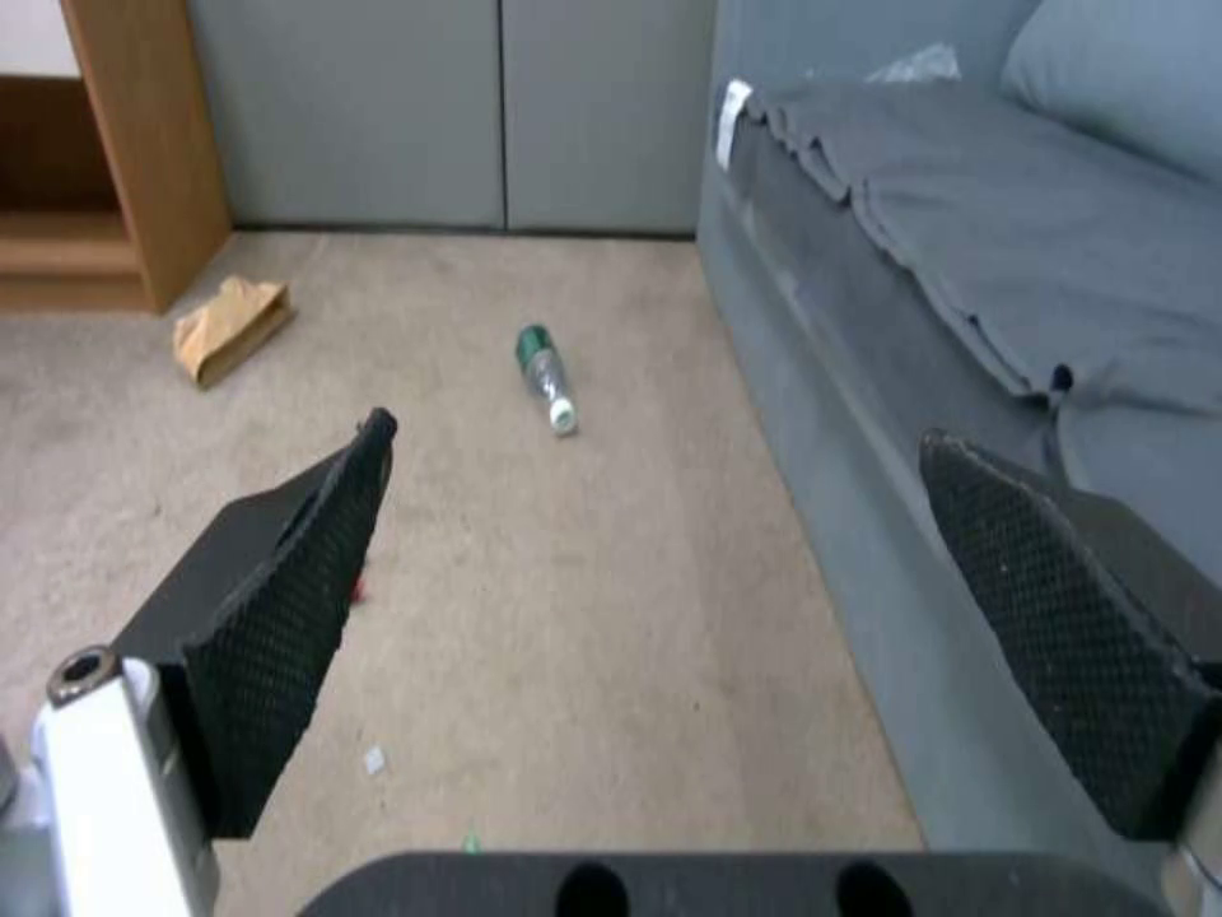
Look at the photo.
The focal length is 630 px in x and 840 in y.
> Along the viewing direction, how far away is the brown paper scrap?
0.873 m.
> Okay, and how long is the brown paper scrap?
0.169 m.
